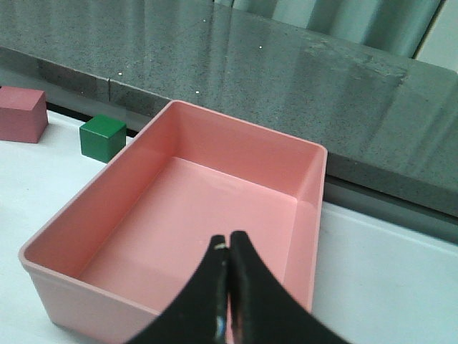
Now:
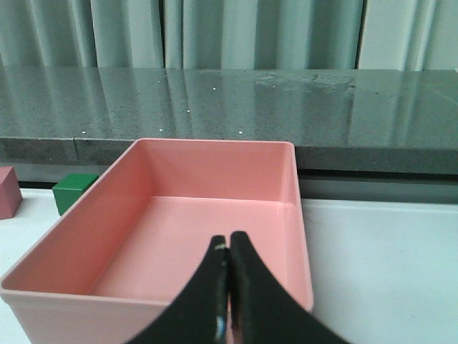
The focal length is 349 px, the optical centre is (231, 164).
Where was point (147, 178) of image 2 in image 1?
[172, 140]
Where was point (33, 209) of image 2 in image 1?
[57, 138]
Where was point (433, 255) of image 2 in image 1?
[426, 298]
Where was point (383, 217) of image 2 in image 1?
[391, 243]
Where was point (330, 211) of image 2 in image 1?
[342, 222]
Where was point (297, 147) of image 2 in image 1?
[330, 153]
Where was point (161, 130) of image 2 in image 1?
[197, 92]
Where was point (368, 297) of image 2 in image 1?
[353, 326]
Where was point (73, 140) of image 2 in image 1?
[108, 81]
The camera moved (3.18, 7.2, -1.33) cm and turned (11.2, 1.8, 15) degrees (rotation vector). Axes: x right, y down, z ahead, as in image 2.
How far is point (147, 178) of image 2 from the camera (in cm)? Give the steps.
Match in image 1: (172, 140)
Lens distortion: small
With the camera's turn undone = (172, 140) rotated by (-11.2, -1.8, -15) degrees = (165, 226)
Disparity in y = 226 - 178 = 48 px
Pixels from centre = 226 - 164 = 62 px
Depth = (focal length × move down - pixels from centre × move ahead) / disparity = (349 × 7.2 - 62 × (-1.33)) / 48 = (2512.8 - (-82.46)) / 48 = 2595.26 / 48 = 54.1 cm
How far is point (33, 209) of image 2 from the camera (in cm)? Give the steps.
Match in image 1: (57, 138)
Lens distortion: small
With the camera's turn undone = (57, 138) rotated by (-11.2, -1.8, -15) degrees = (48, 255)
Disparity in y = 255 - 209 = 46 px
Pixels from centre = 255 - 164 = 91 px
Depth = (focal length × move down - pixels from centre × move ahead) / disparity = (349 × 7.2 - 91 × (-1.33)) / 46 = (2512.8 - (-121.03)) / 46 = 2633.83 / 46 = 57.3 cm
